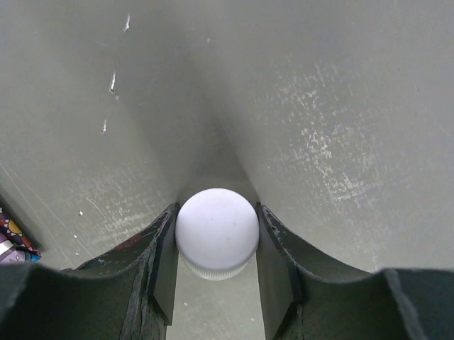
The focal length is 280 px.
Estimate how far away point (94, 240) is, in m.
0.160
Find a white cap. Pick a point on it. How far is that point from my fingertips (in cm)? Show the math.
Where the fingertips would meet: pixel (219, 210), depth: about 14.9 cm
White cap: pixel (216, 231), depth: about 12.5 cm
Forward = object depth - fingertip depth = 12.5 - 14.9 = -2.4 cm
Right of the fingertips: about -0.1 cm
Down from the fingertips: about 0.6 cm
Total distance = sqrt(forward^2 + right^2 + down^2) = sqrt((-2.4)^2 + (-0.1)^2 + 0.6^2) = 2.5 cm
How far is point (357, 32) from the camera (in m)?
0.126
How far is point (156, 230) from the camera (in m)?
0.103
